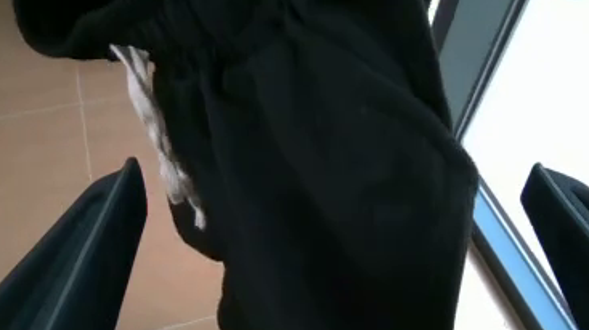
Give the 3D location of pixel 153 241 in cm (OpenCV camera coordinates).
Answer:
(-36.0, 19.6, 131.3)

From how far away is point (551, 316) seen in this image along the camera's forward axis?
1.210 meters

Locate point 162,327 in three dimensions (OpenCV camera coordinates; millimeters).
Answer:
(-307, 381, 1182)

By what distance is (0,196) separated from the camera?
133.3 centimetres

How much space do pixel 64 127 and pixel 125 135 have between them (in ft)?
0.593

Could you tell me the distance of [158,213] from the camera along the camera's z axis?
137.7 cm

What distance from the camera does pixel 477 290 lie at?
129.6 cm

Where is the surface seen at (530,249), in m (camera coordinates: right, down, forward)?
(0.618, 0.221, 1.331)

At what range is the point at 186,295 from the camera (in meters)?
1.243

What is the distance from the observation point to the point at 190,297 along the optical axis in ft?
4.075

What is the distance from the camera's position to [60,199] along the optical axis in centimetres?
134.6

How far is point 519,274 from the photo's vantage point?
1.282 m

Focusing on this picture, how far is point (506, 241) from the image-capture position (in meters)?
1.349
